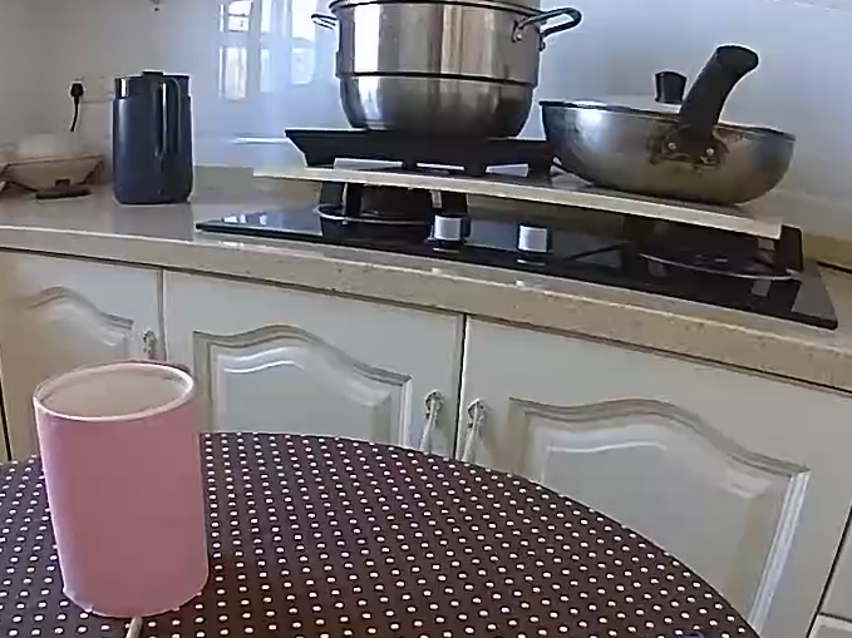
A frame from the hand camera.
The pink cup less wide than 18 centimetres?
Yep.
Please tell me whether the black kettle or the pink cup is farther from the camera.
The black kettle.
